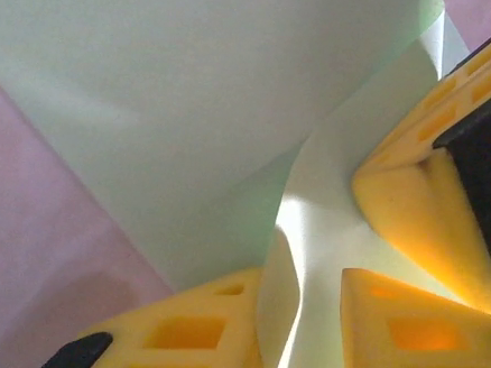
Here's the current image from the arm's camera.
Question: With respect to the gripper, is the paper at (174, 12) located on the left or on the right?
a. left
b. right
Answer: a.

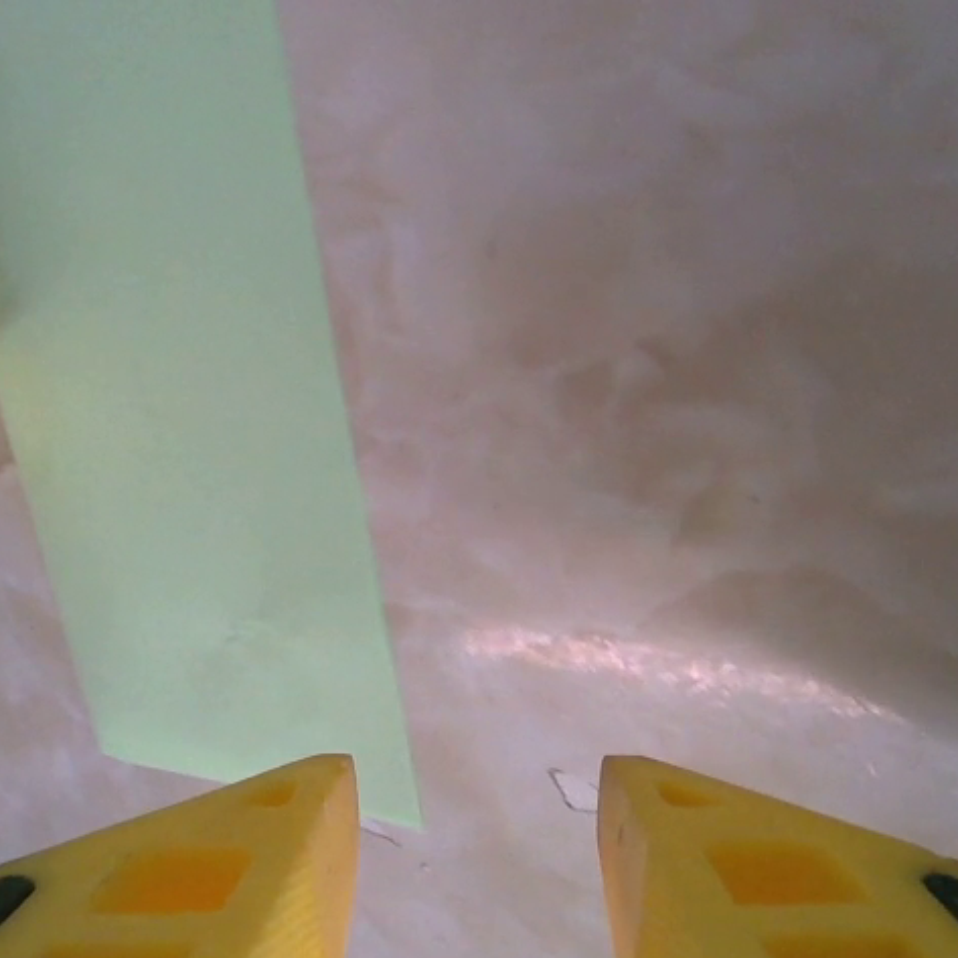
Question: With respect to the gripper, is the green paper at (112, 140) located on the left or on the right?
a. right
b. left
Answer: b.

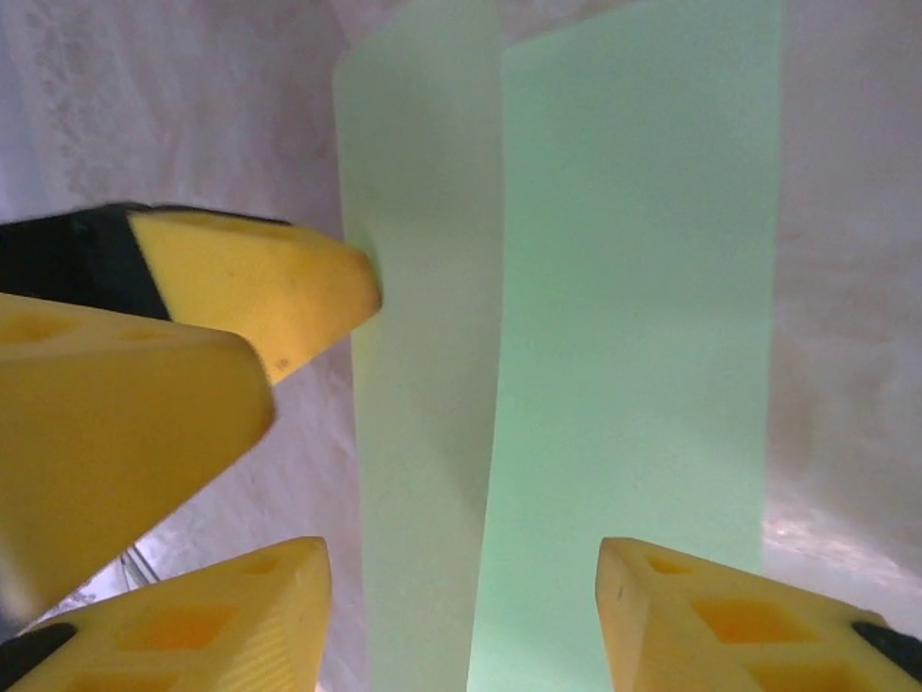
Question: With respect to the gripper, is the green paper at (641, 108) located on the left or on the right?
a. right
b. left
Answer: a.

